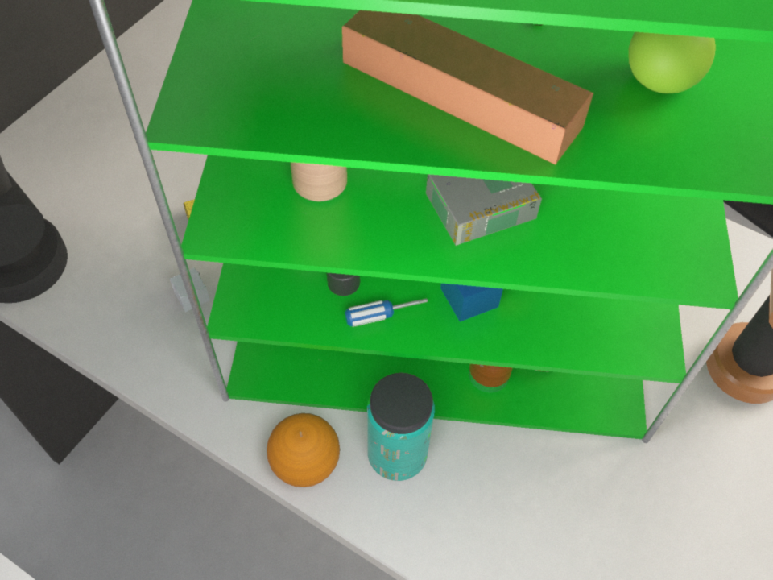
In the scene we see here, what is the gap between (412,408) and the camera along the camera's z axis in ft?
2.824

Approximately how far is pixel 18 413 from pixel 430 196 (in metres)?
1.171

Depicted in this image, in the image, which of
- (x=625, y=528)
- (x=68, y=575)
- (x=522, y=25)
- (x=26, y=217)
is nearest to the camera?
(x=522, y=25)

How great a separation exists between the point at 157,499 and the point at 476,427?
1.043m

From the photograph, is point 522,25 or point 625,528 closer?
point 522,25

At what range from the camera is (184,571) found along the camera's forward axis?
5.656ft

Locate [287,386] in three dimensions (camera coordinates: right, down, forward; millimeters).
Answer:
(-122, 119, 1025)

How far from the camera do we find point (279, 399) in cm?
101.5

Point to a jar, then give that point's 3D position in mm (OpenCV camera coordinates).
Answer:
(399, 426), at (14, 139, 849)

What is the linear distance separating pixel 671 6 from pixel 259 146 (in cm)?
31.1

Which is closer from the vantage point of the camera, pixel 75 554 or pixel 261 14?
pixel 261 14

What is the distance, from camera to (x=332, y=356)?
1.049m

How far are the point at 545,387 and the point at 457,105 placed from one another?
48.2 cm

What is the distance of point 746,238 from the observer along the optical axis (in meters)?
1.174

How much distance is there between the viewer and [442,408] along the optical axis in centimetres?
101.2

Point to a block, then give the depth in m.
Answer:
(182, 293), 1.064 m

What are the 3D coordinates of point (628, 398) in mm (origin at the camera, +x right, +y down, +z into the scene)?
(298, 133, 1024)

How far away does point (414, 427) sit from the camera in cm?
85.1

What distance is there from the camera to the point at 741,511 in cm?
95.8
